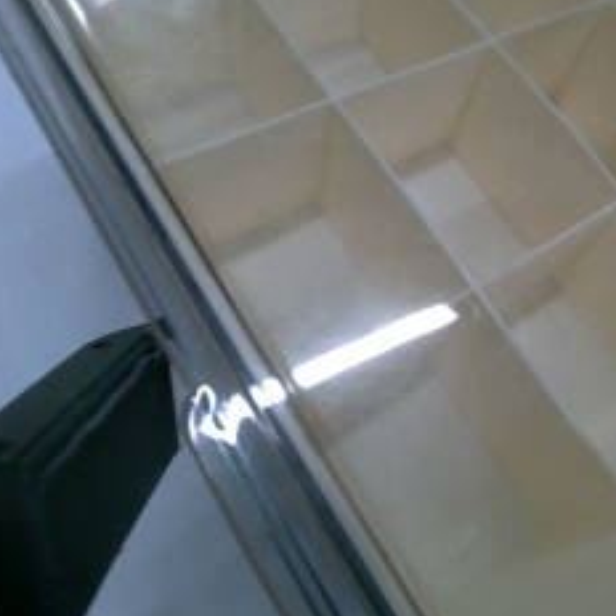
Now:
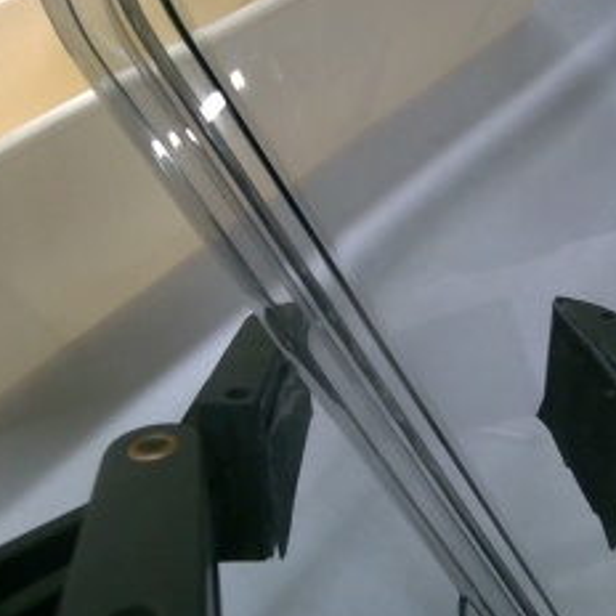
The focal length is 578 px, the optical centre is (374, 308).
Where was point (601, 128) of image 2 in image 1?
out of view
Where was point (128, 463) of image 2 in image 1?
on the gripper
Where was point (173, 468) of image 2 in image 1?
on the gripper
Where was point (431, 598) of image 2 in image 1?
out of view
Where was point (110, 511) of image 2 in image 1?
on the gripper
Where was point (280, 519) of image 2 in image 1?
on the gripper
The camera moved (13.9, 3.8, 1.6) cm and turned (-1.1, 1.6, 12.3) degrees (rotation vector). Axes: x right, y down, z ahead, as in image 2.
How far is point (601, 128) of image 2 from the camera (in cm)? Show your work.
Match in image 1: out of view, so can't triangulate
Depth ≈ 21.8 cm
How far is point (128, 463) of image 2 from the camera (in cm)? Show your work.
Match in image 1: it moves with the camera, so can't triangulate
Depth ≈ 6.4 cm
